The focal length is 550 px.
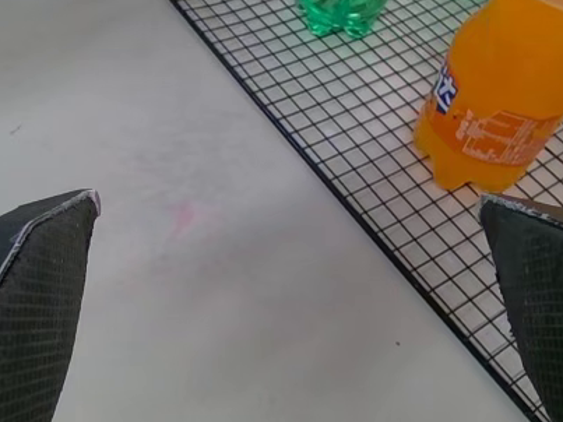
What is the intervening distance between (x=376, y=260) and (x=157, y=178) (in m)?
0.120

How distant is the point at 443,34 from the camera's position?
385mm

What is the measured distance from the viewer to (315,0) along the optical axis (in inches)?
13.70

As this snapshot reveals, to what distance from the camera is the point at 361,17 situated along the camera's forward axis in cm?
35.5

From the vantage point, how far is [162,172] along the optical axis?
290 millimetres

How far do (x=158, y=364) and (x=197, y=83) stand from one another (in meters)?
0.172

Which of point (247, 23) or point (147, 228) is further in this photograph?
point (247, 23)

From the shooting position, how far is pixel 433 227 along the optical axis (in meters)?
0.290

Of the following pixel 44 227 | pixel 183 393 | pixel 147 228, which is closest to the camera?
pixel 44 227

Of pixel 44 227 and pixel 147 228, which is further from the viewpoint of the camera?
pixel 147 228

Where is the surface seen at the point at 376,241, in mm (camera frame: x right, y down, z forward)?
(47, 15, 281)

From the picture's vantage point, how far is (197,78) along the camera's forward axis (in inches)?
13.10

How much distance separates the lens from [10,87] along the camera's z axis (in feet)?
1.017

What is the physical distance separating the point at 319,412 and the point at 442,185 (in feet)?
0.461

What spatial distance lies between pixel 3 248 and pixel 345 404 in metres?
0.193

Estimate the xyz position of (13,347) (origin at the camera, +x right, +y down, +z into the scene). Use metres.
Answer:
(-0.033, 0.017, 0.067)

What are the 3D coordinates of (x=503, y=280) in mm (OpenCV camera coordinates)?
(38, 12, 98)

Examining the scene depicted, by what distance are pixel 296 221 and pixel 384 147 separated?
2.96 inches

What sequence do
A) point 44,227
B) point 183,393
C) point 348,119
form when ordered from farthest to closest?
point 348,119, point 183,393, point 44,227

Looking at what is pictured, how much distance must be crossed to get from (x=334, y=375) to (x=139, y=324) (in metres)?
0.088

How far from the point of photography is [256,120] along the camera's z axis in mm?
319

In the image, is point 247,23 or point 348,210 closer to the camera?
point 348,210

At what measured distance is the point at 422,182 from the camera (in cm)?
30.8
